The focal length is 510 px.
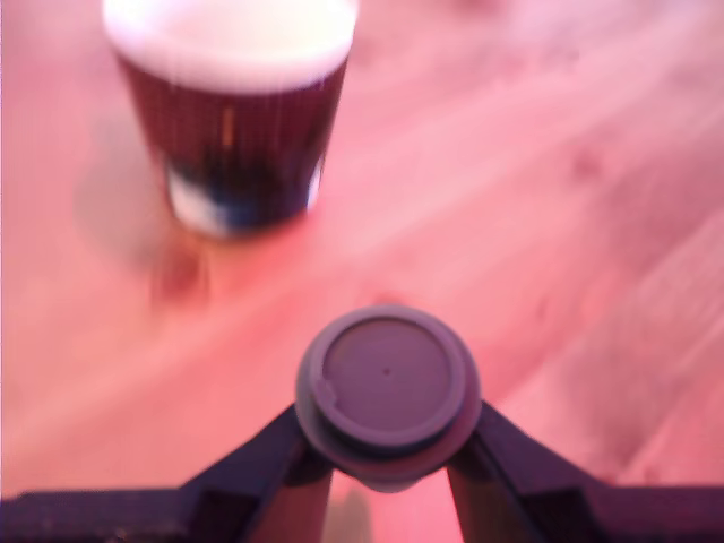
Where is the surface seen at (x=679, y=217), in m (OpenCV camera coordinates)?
(0.168, -0.031, 0.274)

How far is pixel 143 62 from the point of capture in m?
0.15

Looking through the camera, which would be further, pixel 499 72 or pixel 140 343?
pixel 499 72

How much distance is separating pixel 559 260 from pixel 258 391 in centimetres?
15.1

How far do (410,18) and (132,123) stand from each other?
8.35 inches

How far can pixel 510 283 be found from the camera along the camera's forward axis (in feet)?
0.75

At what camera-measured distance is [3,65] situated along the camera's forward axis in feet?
0.87

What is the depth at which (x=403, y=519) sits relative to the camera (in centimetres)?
16.2

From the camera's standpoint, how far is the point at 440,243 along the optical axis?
0.24 metres

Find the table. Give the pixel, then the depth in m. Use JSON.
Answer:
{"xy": [588, 260], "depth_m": 0.244}

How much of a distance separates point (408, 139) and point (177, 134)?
0.465 feet

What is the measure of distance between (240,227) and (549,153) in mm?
184

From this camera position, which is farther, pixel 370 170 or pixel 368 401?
pixel 370 170

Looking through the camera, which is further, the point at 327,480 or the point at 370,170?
the point at 370,170

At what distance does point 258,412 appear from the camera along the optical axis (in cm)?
17.6

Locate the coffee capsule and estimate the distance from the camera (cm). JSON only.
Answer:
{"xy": [387, 390], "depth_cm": 9.3}

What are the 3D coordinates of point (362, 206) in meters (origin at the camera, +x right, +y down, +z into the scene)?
(-0.001, -0.033, 0.243)

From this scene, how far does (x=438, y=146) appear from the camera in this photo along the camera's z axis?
0.919 feet

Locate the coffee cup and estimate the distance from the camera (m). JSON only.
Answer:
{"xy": [232, 126], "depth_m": 0.165}

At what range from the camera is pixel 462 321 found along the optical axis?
212mm
